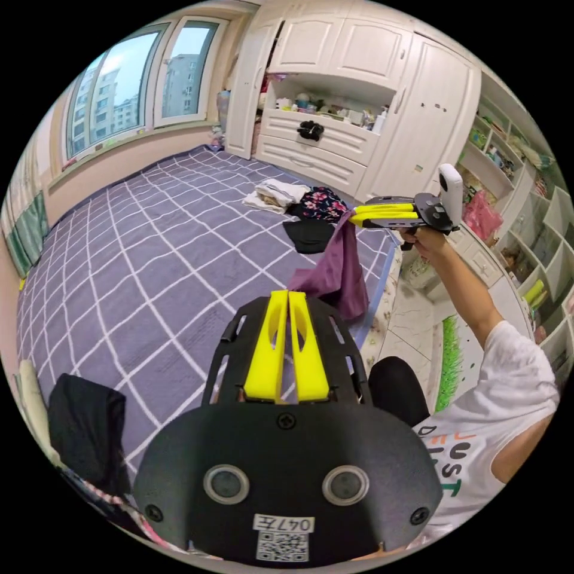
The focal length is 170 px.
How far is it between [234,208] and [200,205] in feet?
0.656

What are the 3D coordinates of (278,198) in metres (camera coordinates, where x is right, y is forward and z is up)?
(-0.062, 0.821, 0.493)

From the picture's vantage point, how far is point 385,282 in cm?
75.1

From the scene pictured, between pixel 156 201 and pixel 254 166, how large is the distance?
894 mm

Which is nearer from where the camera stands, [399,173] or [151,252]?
[151,252]

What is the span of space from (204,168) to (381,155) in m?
1.396

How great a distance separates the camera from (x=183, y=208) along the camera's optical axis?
0.750m

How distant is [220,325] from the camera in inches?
18.00

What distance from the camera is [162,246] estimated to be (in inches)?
22.70

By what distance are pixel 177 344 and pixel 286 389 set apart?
31.8cm

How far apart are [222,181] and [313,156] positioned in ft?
2.301

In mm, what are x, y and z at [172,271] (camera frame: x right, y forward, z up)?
(-428, 520, 70)

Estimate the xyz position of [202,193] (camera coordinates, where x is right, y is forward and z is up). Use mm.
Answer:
(-551, 869, 613)

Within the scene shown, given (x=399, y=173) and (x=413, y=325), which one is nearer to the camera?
(x=399, y=173)

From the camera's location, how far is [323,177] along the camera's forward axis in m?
1.107

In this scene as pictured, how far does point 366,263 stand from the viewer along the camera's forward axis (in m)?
0.789

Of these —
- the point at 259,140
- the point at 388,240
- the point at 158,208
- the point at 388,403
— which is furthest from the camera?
the point at 259,140

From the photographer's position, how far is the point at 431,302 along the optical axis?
1.599 metres

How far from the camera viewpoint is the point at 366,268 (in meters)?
0.751

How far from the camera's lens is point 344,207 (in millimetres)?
977

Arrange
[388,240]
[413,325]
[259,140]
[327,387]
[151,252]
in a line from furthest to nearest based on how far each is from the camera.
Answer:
[413,325]
[259,140]
[388,240]
[151,252]
[327,387]

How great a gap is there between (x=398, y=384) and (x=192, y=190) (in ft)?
4.658

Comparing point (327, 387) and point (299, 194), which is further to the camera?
point (299, 194)
